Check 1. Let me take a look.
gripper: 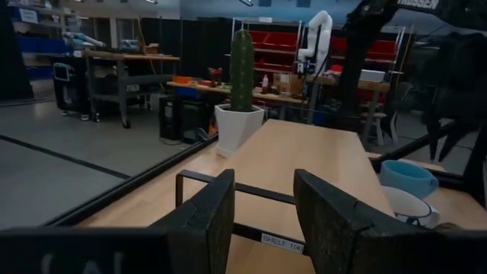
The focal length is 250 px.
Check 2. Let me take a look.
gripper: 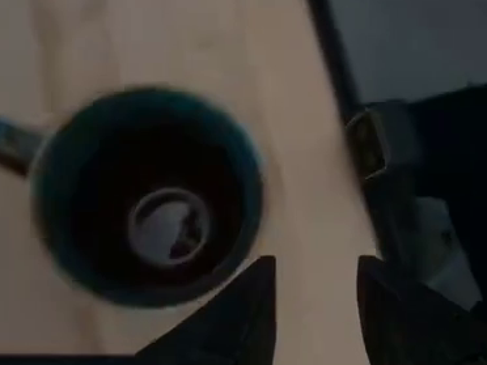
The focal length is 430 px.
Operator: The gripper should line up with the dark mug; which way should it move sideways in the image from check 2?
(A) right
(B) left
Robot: (B) left
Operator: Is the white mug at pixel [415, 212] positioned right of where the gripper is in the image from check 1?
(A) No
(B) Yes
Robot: (B) Yes
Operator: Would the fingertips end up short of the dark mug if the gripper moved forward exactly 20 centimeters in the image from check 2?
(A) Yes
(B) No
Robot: (B) No
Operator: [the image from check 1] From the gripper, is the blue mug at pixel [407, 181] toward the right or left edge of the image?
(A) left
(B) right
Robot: (B) right
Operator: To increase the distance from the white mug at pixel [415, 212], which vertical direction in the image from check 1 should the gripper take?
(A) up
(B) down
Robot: (A) up
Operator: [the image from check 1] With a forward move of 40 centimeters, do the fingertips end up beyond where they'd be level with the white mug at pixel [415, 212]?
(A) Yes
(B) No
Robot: (A) Yes
